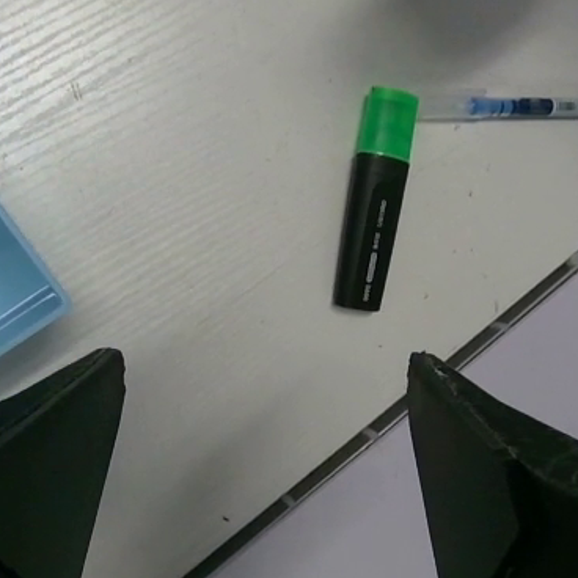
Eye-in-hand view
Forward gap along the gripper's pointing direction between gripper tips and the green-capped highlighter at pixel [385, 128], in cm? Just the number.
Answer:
16.0
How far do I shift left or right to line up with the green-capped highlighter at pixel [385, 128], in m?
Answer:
0.051 to the right
